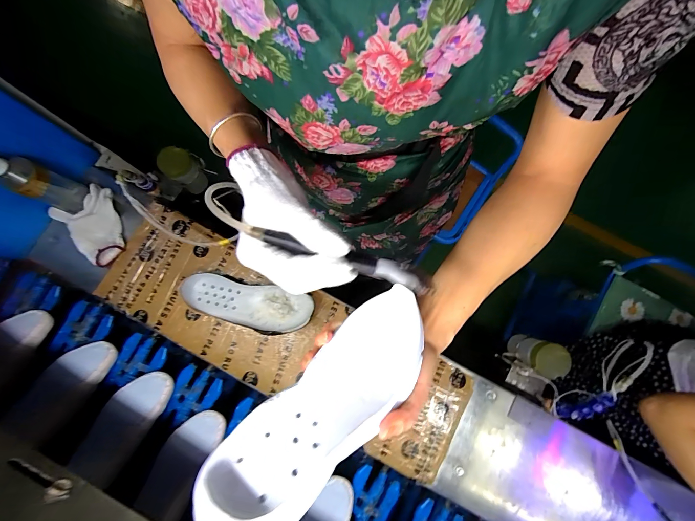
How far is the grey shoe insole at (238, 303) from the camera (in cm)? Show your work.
Opposite edges: (180, 286), (310, 319)
Physical span across the view ≈ 26.7 cm
Span in the image = √((310 − 180)² + (319 − 286)²) = 134 px
Focal length ≈ 300 px
Distance from the camera = focal length × physical span ÷ span in the image = 300 × 26.7 ÷ 134 = 59.8 cm
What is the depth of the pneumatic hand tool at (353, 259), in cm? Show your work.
Opposite edges: (252, 227), (429, 284)
Physical span across the view ≈ 15.6 cm
Span in the image = √((429 − 252)² + (284 − 227)²) = 186 px
Distance from the camera = focal length × physical span ÷ span in the image = 300 × 15.6 ÷ 186 = 25.2 cm
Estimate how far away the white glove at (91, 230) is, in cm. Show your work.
Opposite edges: (53, 207), (104, 267)
Physical span across the view ≈ 15.9 cm
Span in the image = √((104 − 53)² + (267 − 207)²) = 79 px
Distance from the camera = focal length × physical span ÷ span in the image = 300 × 15.9 ÷ 79 = 60.4 cm
